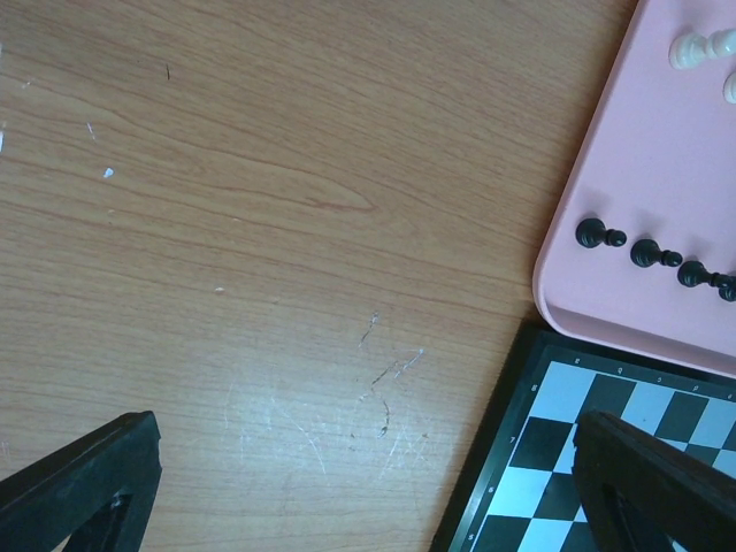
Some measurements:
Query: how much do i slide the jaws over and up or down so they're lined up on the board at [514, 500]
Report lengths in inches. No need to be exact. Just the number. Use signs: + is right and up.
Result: [+3, -6]
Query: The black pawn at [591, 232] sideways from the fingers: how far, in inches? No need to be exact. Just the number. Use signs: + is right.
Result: +5
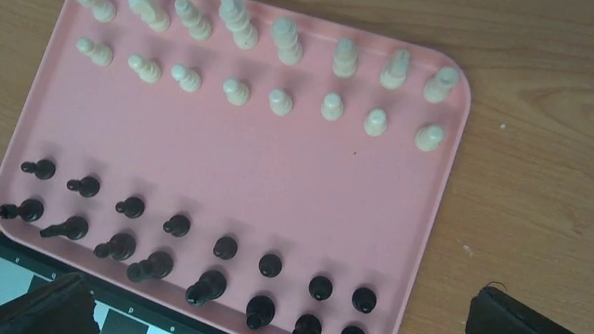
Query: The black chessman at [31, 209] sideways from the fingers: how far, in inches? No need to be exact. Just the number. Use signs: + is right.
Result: -7
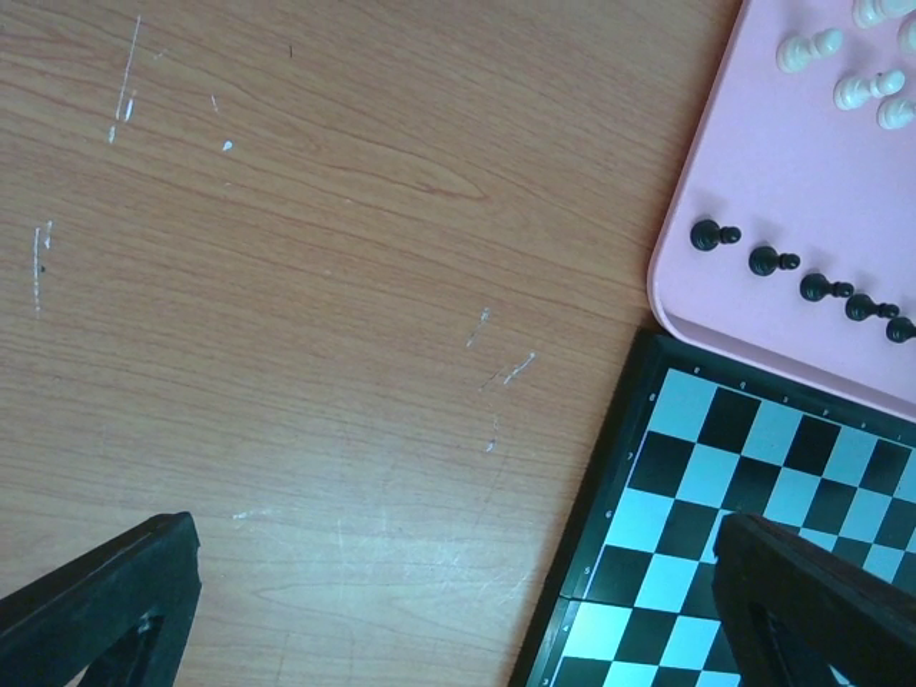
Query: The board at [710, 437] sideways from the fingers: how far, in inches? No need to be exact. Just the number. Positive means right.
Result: +5
